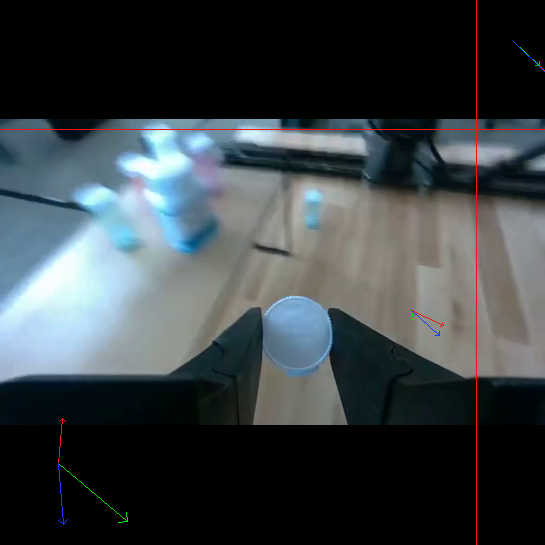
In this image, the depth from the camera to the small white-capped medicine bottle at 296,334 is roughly 9.7 cm.
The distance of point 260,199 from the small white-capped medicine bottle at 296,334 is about 25.0 cm.
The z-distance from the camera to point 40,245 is 176.3 cm.
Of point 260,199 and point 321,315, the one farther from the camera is point 260,199.
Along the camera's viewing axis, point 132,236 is 28.7 cm out.
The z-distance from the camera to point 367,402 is 7.1 cm.
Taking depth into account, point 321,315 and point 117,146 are 305.7 cm apart.
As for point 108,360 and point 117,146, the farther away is point 117,146.
